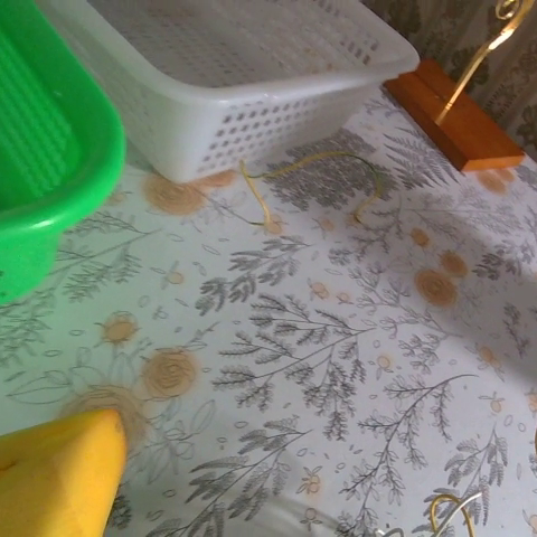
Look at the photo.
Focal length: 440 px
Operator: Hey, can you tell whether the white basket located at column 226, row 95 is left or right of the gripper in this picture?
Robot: left
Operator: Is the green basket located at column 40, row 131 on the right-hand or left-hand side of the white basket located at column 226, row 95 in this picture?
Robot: left
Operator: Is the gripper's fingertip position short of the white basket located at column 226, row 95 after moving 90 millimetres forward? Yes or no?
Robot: yes
